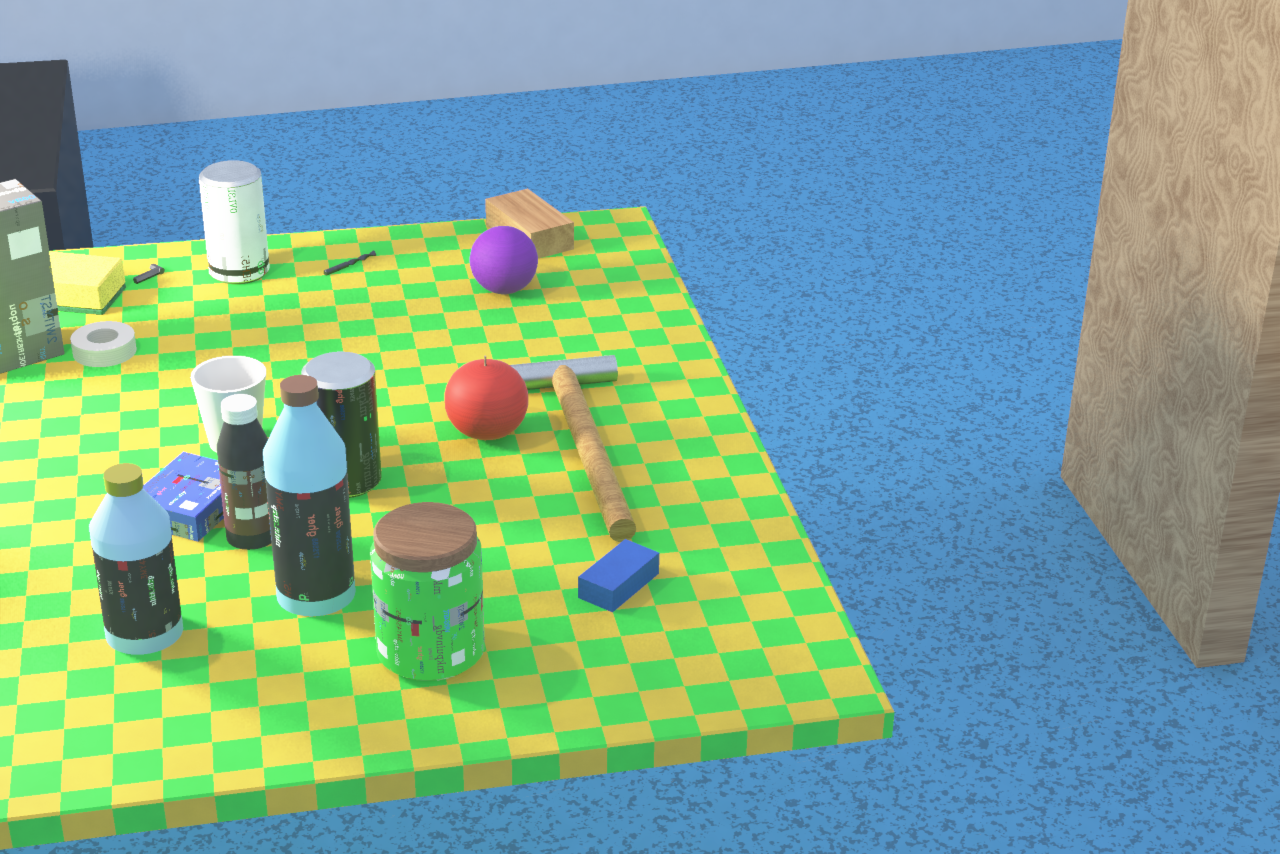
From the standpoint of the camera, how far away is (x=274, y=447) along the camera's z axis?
165.5 centimetres

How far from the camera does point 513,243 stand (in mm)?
2189

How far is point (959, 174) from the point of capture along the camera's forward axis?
4.536m

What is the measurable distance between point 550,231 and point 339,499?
27.34 inches

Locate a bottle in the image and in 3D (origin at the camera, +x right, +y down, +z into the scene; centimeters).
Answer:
[135, 565], at (-40.2, 11.0, 163.0)

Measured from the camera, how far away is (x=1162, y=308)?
3010mm

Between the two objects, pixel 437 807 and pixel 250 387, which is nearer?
pixel 250 387

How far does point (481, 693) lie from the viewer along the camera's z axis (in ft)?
5.370

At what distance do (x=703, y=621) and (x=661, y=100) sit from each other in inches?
129.87

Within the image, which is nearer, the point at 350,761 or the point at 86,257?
the point at 350,761

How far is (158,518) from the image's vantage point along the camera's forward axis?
5.365ft

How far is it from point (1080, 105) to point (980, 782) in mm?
2519

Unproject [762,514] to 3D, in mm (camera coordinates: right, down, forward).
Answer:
(112, 80, 1865)

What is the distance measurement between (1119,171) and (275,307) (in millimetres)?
1472

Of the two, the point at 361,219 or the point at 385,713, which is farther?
the point at 361,219

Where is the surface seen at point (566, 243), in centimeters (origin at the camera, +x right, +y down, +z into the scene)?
(-8.3, -20.8, 231.9)

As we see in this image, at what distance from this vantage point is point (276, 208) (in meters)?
4.336

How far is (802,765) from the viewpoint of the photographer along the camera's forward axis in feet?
9.241
